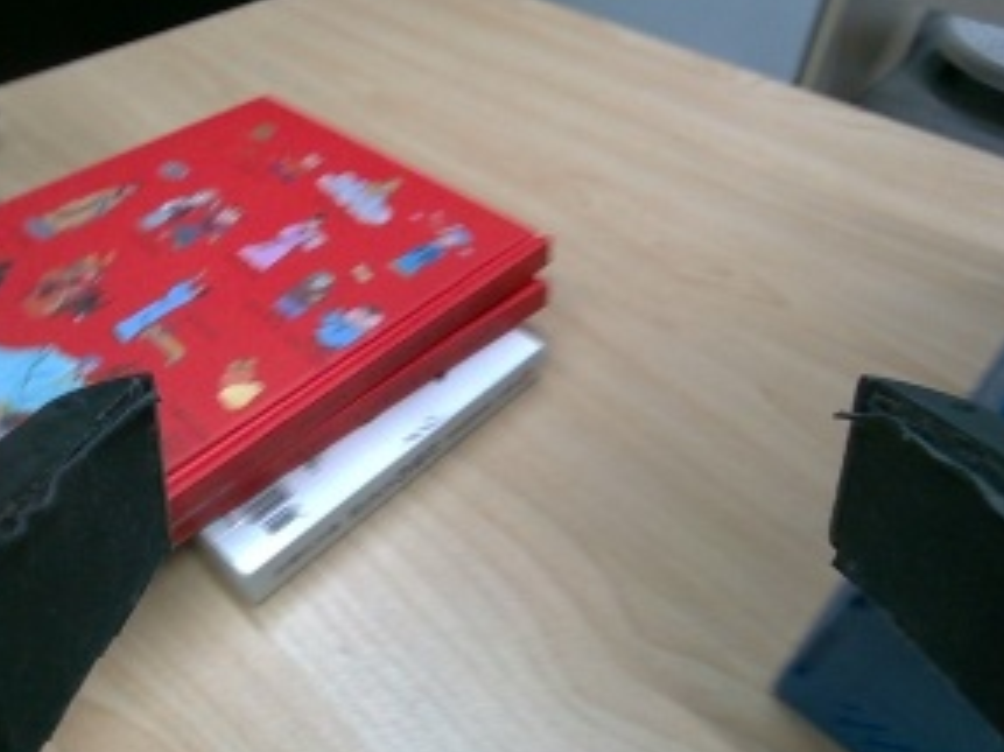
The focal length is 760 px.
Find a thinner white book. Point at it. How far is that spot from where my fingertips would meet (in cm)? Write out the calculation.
Where the fingertips would meet: at (491, 400), depth: about 11.2 cm
Thinner white book: at (393, 445), depth: about 23.6 cm
Forward = object depth - fingertip depth = 23.6 - 11.2 = 12.4 cm
Right of the fingertips: about -2.1 cm
Down from the fingertips: about 2.1 cm
Distance = sqrt(forward^2 + right^2 + down^2) = sqrt(12.4^2 + (-2.1)^2 + 2.1^2) = 12.8 cm
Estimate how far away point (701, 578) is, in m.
0.222
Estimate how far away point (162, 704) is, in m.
0.197
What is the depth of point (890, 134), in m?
0.406
